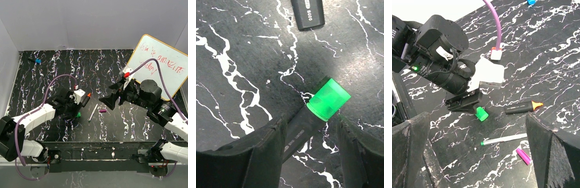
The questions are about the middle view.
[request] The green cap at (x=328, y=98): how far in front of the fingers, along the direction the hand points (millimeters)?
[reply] Approximately 15 millimeters
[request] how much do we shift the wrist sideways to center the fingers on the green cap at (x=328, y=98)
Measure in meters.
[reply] 0.016 meters to the right
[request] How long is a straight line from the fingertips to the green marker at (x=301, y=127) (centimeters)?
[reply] Approximately 2.5 centimeters
